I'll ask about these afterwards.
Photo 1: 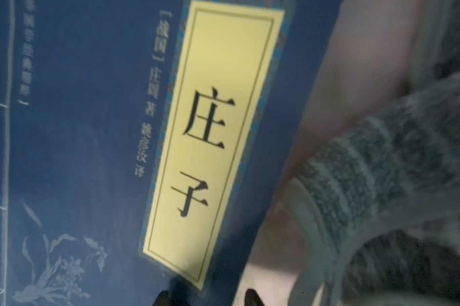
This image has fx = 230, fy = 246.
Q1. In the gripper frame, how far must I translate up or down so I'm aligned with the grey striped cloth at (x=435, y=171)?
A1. Up by 5.5 cm.

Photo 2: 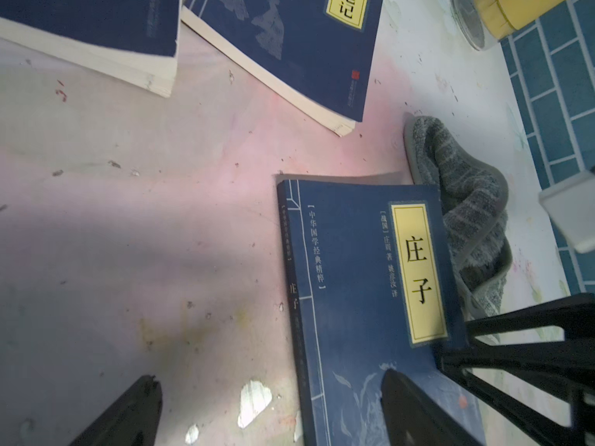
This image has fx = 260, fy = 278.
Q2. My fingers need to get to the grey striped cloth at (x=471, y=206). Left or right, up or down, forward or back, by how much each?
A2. Right by 17.1 cm / up by 0.4 cm / forward by 14.3 cm.

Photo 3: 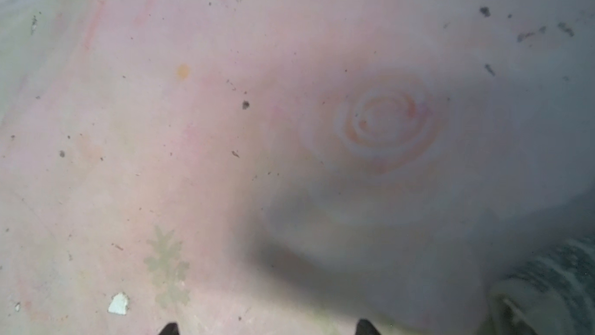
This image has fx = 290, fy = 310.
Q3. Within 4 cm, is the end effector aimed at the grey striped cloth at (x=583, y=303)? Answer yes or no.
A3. No.

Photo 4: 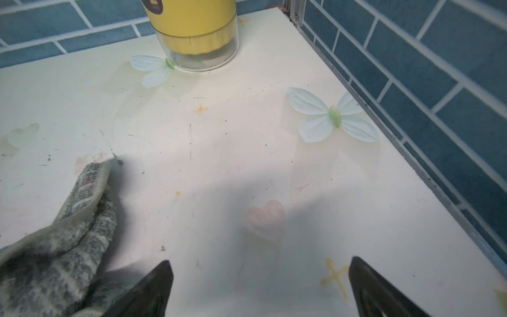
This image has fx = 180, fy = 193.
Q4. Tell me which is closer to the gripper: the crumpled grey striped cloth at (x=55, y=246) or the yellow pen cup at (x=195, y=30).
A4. The crumpled grey striped cloth.

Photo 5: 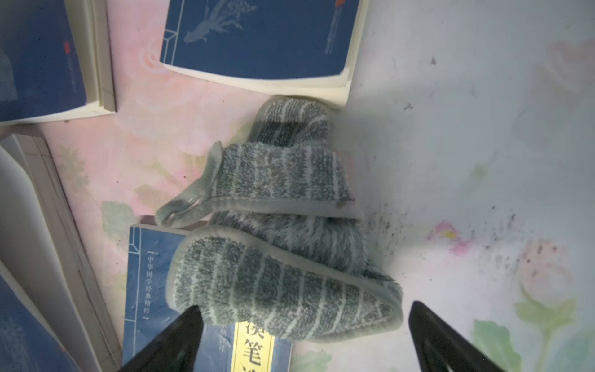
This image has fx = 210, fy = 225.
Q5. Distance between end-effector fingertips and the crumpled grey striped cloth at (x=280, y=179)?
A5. 5.8 cm.

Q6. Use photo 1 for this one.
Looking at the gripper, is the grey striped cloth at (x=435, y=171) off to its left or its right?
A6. Right.

